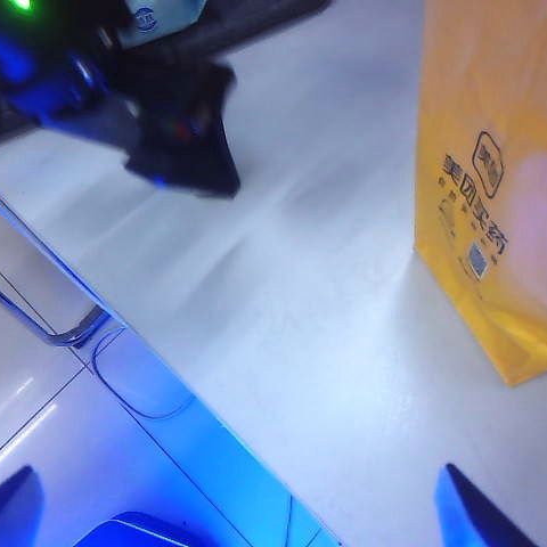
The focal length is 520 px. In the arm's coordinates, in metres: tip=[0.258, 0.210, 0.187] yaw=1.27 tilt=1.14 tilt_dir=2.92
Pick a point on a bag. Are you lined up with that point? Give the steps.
Bag: at (539, 182)
Going straight down, the gripper lands: below the picture
Error right in the picture ≈ 0.078 m
Error up in the picture ≈ 0.087 m
Picture right, in the arm's axes = (cos(yaw), sin(yaw)) = (cos(1.27), sin(1.27)) = (0.296, 0.955)
Picture up, in the arm's axes = (-sin(yaw), cos(yaw)) = (-0.955, 0.296)
Move = error right × picture right + error up × picture up = 0.078 × (0.296, 0.955) + 0.087 × (-0.955, 0.296) = (-0.060, 0.100) m
Goal = tip + move = (0.258, 0.210) + (-0.060, 0.100) = (0.198, 0.310) m
Distance to move = √((-0.060)² + 0.100²) = 0.117 m
Lined up (within 0.02 m)? 0.117 ≥ 0.02, so no
